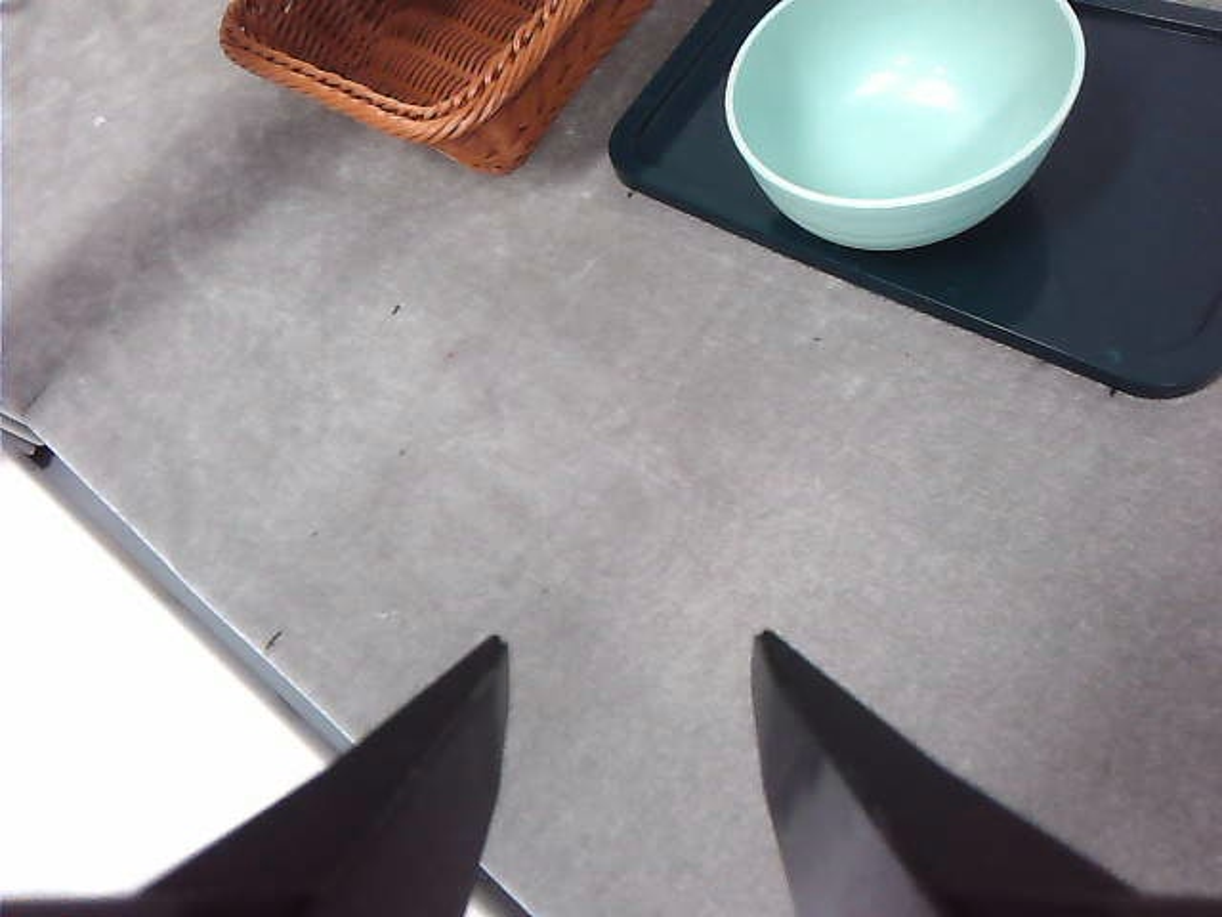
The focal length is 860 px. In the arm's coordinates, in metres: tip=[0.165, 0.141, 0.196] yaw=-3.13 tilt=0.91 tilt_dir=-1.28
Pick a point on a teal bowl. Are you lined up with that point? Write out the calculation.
Teal bowl: at (888, 119)
Spot straight below the gripper: (810, 806)
Gap right in the picture ≈ 0.059 m
Gap up in the picture ≈ 0.266 m
Picture right, in the arm's axes = (cos(yaw), sin(yaw)) = (cos(-3.13), sin(-3.13)) = (-1.000, -0.012)
Picture up, in the arm's axes = (-sin(yaw), cos(yaw)) = (0.012, -1.000)
Move = gap right × picture right + gap up × picture up = 0.059 × (-1.000, -0.012) + 0.266 × (0.012, -1.000) = (-0.056, -0.267) m
Target = tip + move = (0.165, 0.141) + (-0.056, -0.267) = (0.109, -0.126) m
Distance to move = √((-0.056)² + (-0.267)²) = 0.273 m
Lined up (within 0.02 m)? 0.273 ≥ 0.02, so no
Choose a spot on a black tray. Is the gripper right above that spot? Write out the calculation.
Black tray: at (1093, 276)
Spot straight below the gripper: (810, 806)
Gap right in the picture ≈ 0.118 m
Gap up in the picture ≈ 0.175 m
Picture right, in the arm's axes = (cos(yaw), sin(yaw)) = (cos(-3.13), sin(-3.13)) = (-1.000, -0.012)
Picture up, in the arm's axes = (-sin(yaw), cos(yaw)) = (0.012, -1.000)
Move = gap right × picture right + gap up × picture up = 0.118 × (-1.000, -0.012) + 0.175 × (0.012, -1.000) = (-0.116, -0.176) m
Target = tip + move = (0.165, 0.141) + (-0.116, -0.176) = (0.049, -0.035) m
Distance to move = √((-0.116)² + (-0.176)²) = 0.211 m
Lined up (within 0.02 m)? 0.211 ≥ 0.02, so no
